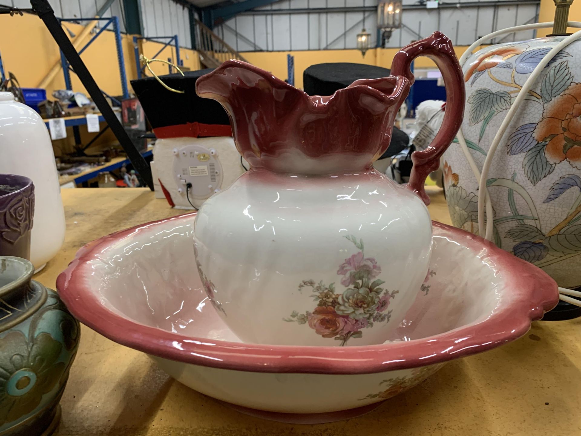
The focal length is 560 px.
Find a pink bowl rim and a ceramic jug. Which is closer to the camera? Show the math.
Pink bowl rim: at (318, 358), depth ≈ 35.8 cm
Ceramic jug: at (319, 206), depth ≈ 44.8 cm
Compare the depths: 35.8 < 44.8
Closer: pink bowl rim
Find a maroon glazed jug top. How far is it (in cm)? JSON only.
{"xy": [333, 118], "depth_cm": 43.5}
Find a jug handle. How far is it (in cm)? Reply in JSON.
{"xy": [452, 103], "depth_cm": 50.7}
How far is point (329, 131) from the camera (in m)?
0.441
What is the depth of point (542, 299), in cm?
43.4
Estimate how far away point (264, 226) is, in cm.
44.5
